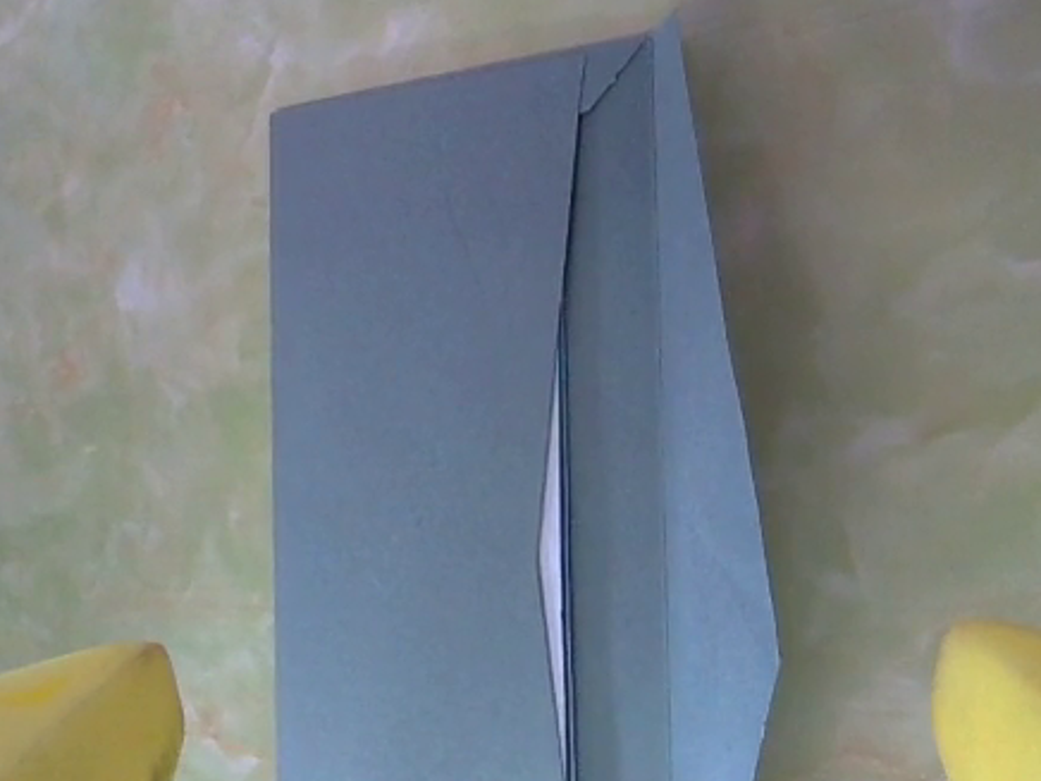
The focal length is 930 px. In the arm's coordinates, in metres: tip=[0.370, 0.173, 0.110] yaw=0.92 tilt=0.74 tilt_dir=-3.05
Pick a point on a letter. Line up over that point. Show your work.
Letter: pixel (552, 538)
Where the gripper would land: (824, 539)
Error right in the picture: about -0.057 m
Error up in the picture: about -0.002 m
Picture right, in the arm's axes = (cos(yaw), sin(yaw)) = (cos(0.92), sin(0.92)) = (0.606, 0.796)
Picture up, in the arm's axes = (-sin(yaw), cos(yaw)) = (-0.796, 0.606)
Move = error right * picture right + error up * picture up = -0.057 * (0.606, 0.796) + (-0.002) * (-0.796, 0.606) = (-0.033, -0.047) m
Goal = tip + move = (0.370, 0.173) + (-0.033, -0.047) = (0.337, 0.126) m
Distance to move = sqrt((-0.033)^2 + (-0.047)^2) = 0.057 m
Lined up to begin with (within 0.02 m)? 0.057 >= 0.02, so no
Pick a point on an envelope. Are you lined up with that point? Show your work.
Envelope: pixel (423, 502)
Where the gripper would land: (824, 539)
Error right in the picture: about -0.093 m
Error up in the picture: about 0.003 m
Picture right, in the arm's axes = (cos(yaw), sin(yaw)) = (cos(0.92), sin(0.92)) = (0.606, 0.796)
Picture up, in the arm's axes = (-sin(yaw), cos(yaw)) = (-0.796, 0.606)
Move = error right * picture right + error up * picture up = -0.093 * (0.606, 0.796) + 0.003 * (-0.796, 0.606) = (-0.059, -0.072) m
Goal = tip + move = (0.370, 0.173) + (-0.059, -0.072) = (0.311, 0.101) m
Distance to move = sqrt((-0.059)^2 + (-0.072)^2) = 0.093 m
Lined up (within 0.02 m)? 0.093 >= 0.02, so no
